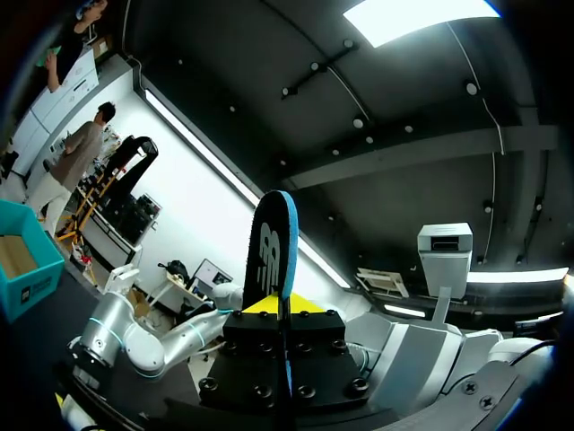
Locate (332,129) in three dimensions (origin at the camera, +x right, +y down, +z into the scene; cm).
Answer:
(60.1, -116.4, 220.1)

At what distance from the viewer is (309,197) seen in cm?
364.5

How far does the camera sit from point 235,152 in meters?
2.901

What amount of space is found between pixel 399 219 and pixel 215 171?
3180 mm

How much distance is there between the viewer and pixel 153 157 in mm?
1756

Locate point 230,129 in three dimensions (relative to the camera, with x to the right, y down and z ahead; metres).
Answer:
(-0.926, -1.503, 2.812)

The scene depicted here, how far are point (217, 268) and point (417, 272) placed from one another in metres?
3.644

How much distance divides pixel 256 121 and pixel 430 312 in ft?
17.245

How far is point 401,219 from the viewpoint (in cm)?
266.5

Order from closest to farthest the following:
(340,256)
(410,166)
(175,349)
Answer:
1. (175,349)
2. (410,166)
3. (340,256)

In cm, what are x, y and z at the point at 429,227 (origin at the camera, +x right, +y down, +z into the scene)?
(42.6, 2.2, 44.6)

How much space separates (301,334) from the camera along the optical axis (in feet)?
0.234

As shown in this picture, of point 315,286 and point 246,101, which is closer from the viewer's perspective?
point 246,101

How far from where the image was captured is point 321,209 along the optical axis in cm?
378.7

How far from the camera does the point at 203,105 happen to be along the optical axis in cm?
249.6

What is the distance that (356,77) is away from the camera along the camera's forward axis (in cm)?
146.6

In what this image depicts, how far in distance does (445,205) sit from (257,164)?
3016mm

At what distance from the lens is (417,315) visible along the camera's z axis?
320.1 cm

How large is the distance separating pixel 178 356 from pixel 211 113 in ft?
10.585

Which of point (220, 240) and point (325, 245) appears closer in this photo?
point (220, 240)

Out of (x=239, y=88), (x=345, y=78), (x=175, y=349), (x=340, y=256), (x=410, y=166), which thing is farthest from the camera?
(x=340, y=256)

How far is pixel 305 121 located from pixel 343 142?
1.911 ft
